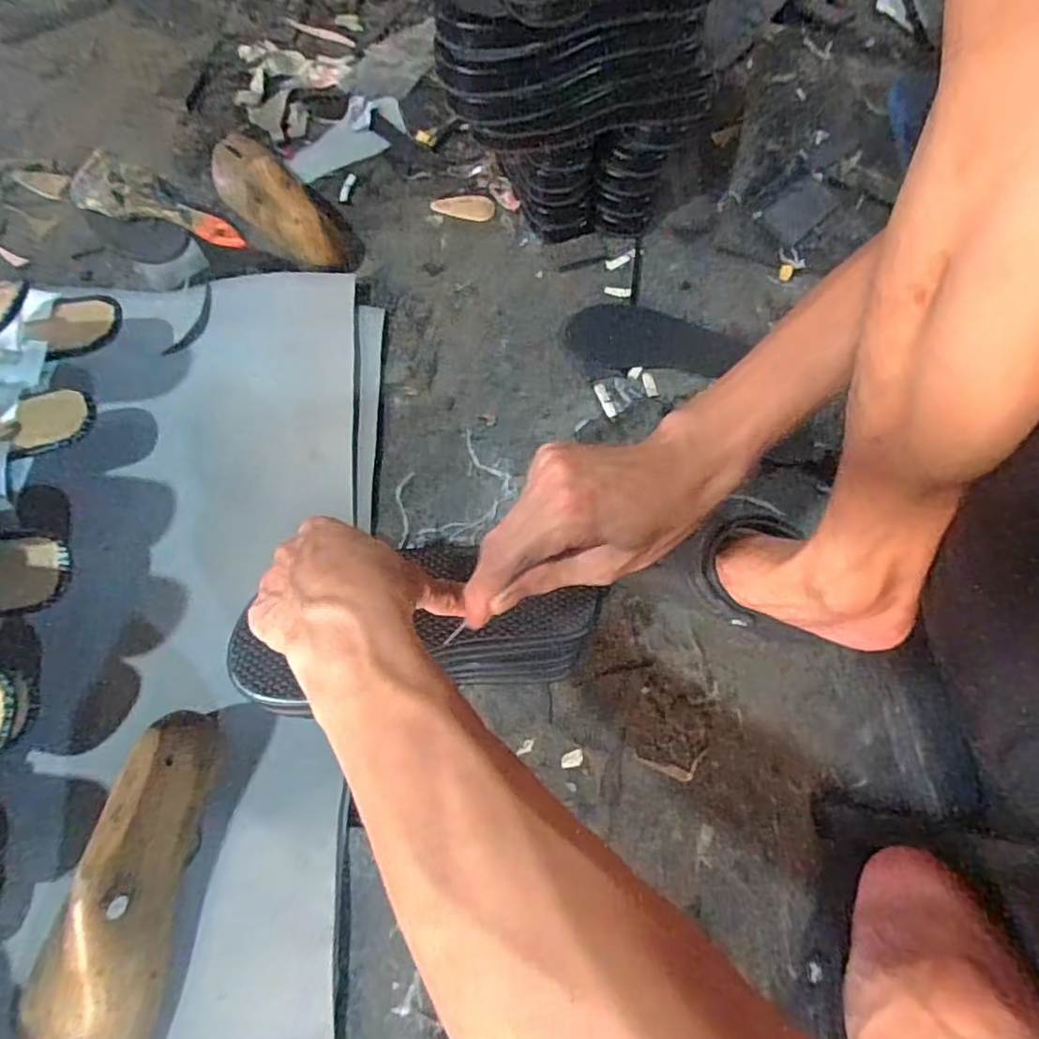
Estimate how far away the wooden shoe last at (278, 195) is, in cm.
67.4
